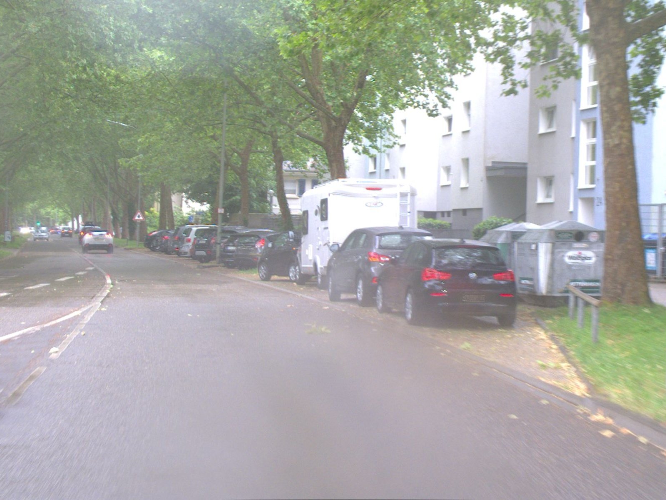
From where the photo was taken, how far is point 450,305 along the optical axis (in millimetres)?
22820

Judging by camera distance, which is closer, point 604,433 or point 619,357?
point 604,433

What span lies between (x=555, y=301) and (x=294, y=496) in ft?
62.3

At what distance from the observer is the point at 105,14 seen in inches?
1664

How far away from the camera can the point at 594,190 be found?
164 ft

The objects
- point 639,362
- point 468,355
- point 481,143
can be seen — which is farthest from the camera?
point 481,143

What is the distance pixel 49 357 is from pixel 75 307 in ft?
30.2

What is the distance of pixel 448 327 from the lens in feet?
72.1

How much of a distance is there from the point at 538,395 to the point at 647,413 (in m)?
1.81

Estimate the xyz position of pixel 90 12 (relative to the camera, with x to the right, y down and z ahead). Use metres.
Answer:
(-7.05, -6.85, 41.47)

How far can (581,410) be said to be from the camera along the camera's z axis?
11.9 metres

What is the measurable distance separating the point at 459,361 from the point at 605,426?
521 cm

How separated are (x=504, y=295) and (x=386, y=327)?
2587 mm

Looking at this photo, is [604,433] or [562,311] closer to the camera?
[604,433]

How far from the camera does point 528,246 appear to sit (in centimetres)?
2833

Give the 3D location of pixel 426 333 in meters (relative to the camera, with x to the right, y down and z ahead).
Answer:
(1.33, 1.18, 20.37)

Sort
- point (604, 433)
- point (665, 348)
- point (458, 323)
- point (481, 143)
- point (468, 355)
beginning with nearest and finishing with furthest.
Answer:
point (604, 433) → point (665, 348) → point (468, 355) → point (458, 323) → point (481, 143)

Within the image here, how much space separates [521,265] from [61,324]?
1088 cm

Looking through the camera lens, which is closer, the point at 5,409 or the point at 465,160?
the point at 5,409

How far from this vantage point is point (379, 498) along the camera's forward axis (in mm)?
7914

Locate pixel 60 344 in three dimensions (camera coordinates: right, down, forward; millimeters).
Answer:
(-3330, 1148, 17458)

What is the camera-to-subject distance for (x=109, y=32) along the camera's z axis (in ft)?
149

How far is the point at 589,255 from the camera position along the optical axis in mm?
25977
